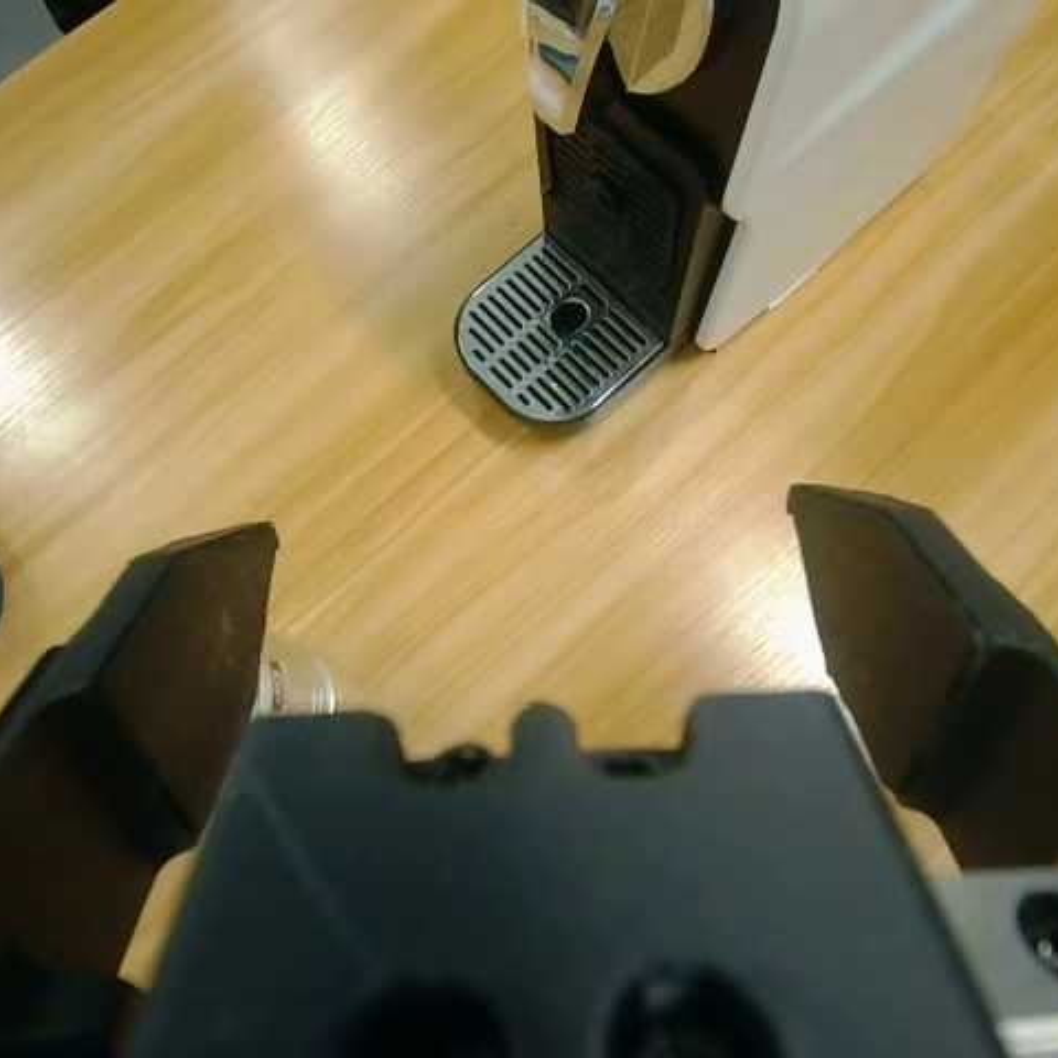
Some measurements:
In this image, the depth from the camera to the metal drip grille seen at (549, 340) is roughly 0.305 m.
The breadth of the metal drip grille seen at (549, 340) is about 0.081 m.
